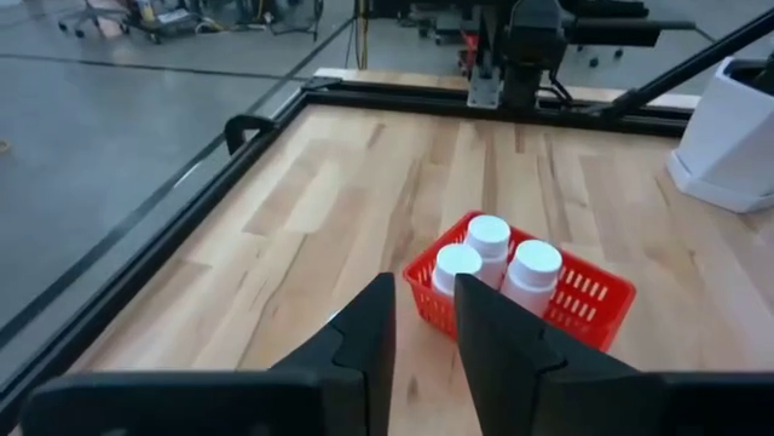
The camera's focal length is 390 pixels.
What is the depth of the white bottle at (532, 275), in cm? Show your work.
True span ≈ 3.8 cm
Edge pixels: (509, 265), (556, 285)
Apparent span = √((556 - 509)² + (285 - 265)²) = 51 px
Depth = focal length · true span / apparent span = 390 · 3.8 / 51 = 29.1 cm
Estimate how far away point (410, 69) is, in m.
3.07
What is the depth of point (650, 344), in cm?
33.1
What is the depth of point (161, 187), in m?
2.00
